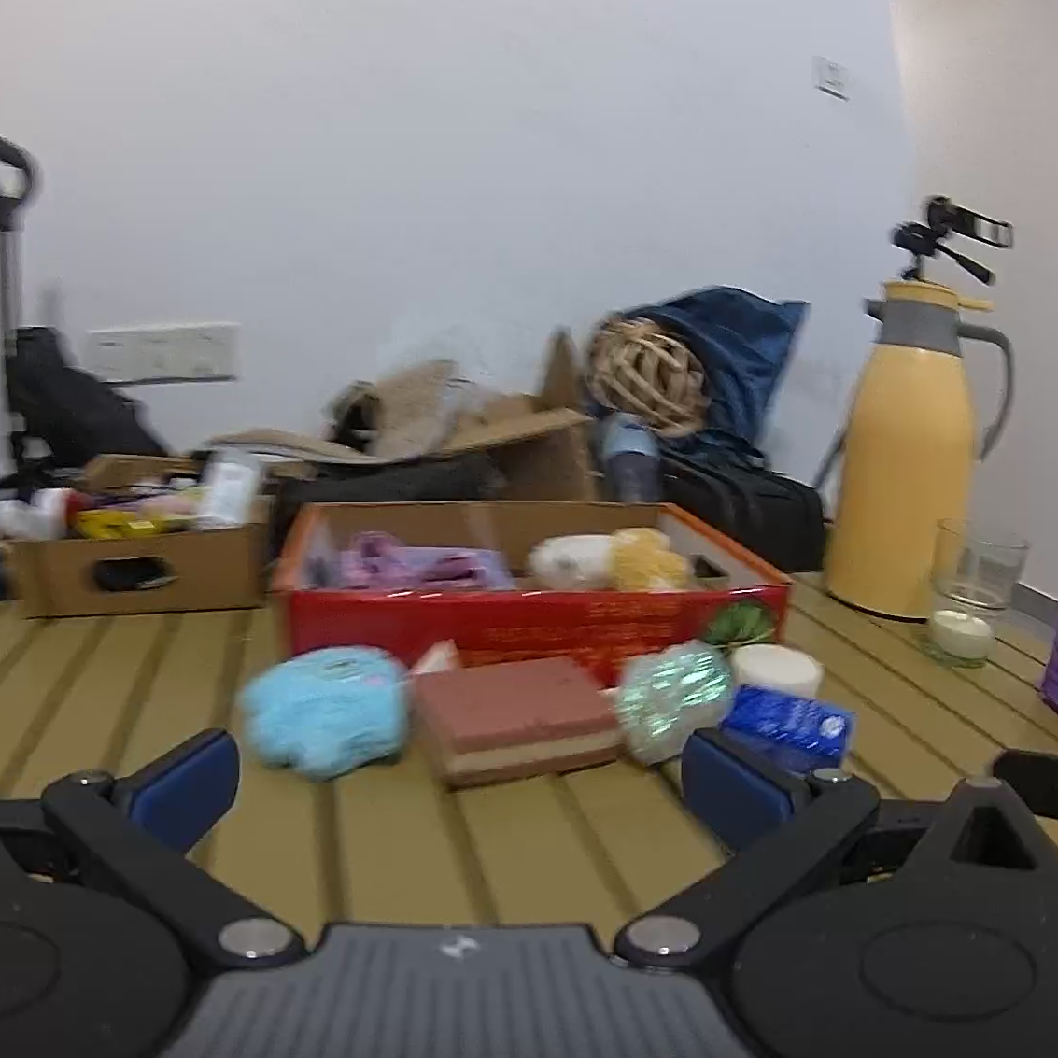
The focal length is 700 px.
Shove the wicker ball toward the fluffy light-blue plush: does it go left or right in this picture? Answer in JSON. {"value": "left"}
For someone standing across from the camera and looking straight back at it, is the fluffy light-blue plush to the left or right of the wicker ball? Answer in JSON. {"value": "right"}
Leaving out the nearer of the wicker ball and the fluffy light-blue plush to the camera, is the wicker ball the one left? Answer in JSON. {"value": "yes"}
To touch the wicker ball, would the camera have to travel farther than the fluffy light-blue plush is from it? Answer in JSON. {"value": "yes"}
